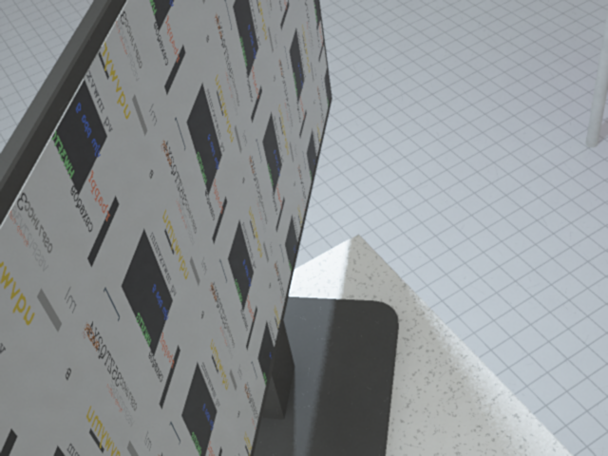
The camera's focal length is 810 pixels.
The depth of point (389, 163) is 76.6 inches.
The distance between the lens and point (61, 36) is 99.9 inches.
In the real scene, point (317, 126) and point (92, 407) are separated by 18.9 inches, point to point.
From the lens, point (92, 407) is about 12.6 inches away.
